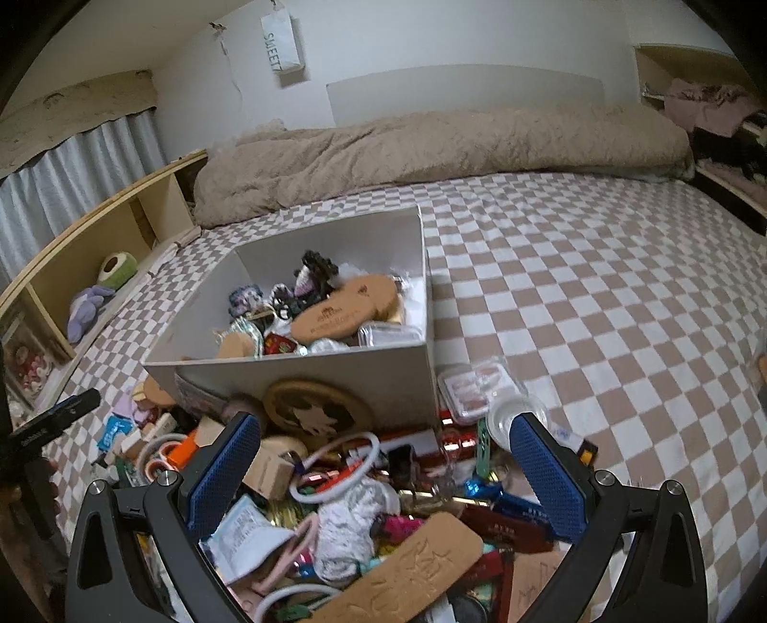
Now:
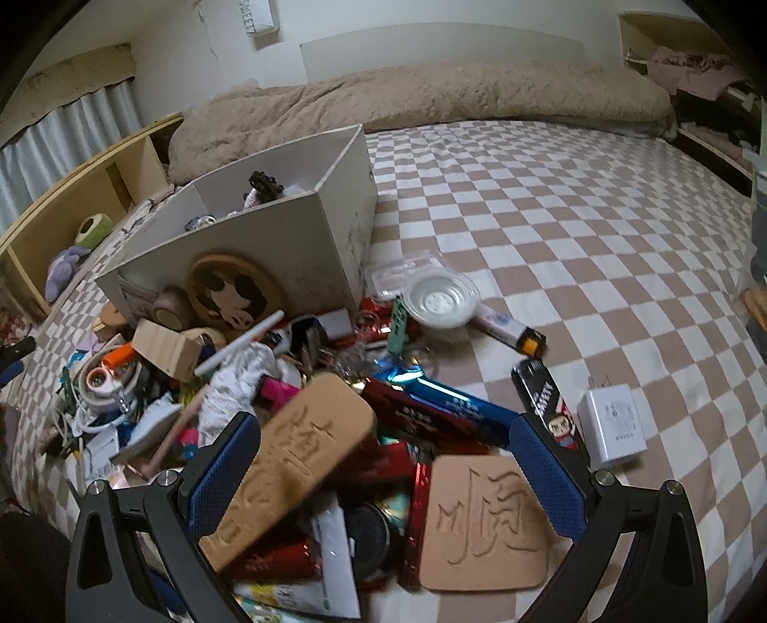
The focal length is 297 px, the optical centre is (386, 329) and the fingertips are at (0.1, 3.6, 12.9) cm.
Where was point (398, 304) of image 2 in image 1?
[482, 428]
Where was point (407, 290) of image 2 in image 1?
[491, 416]
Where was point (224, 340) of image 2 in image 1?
[306, 449]
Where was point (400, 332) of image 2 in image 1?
[486, 456]
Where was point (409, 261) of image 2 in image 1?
[477, 369]
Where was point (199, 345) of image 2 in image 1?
[291, 466]
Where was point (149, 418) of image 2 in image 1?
[254, 542]
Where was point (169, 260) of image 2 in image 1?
[243, 375]
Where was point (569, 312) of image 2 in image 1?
[615, 417]
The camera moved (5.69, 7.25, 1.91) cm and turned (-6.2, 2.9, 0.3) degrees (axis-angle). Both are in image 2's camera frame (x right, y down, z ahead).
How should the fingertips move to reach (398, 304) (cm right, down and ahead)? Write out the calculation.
In image 1: (482, 428)
Lens distortion: too large to triangulate
Depth by eye: about 21.2 cm
Right of the camera = (x - centre x) * depth / focal length = (398 - 386) * 21.2 / 297 = 0.9 cm
Down from the camera = (y - centre y) * depth / focal length = (304 - 329) * 21.2 / 297 = -1.8 cm
From the fingertips = (right, down, depth) - fingertips = (0.9, -1.8, 21.2) - (0.1, 3.6, 12.9) = (0.8, -5.4, 8.3) cm
Is that point where the fingertips would close? no
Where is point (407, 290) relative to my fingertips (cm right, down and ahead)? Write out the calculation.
In image 1: (491, 416)
Lens distortion: too large to triangulate
Depth by eye: about 20.8 cm
Right of the camera = (x - centre x) * depth / focal length = (407 - 386) * 20.8 / 297 = 1.5 cm
Down from the camera = (y - centre y) * depth / focal length = (290 - 329) * 20.8 / 297 = -2.7 cm
From the fingertips = (right, down, depth) - fingertips = (1.5, -2.7, 20.8) - (0.1, 3.6, 12.9) = (1.4, -6.3, 7.9) cm
Is that point where the fingertips would close? no
